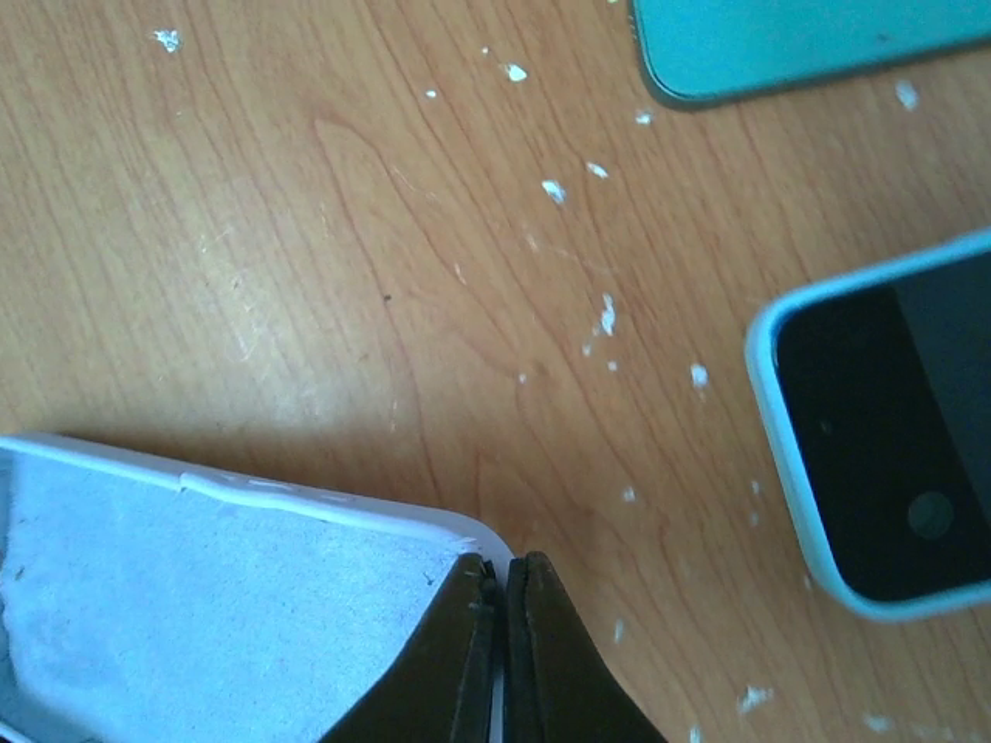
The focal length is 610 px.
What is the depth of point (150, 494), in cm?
14.8
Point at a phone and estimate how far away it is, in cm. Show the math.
Location: (869, 362)
Opposite edges: (868, 268), (868, 616)
Apparent size = 616 - 268 = 348 px
Physical size: about 7.6 cm
Depth = focal length * physical size / apparent size = 610 * 7.6 / 348 = 13.3 cm
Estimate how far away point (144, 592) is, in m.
0.150
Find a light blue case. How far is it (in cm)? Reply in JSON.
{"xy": [762, 339], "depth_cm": 13.2}
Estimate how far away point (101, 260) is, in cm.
15.9
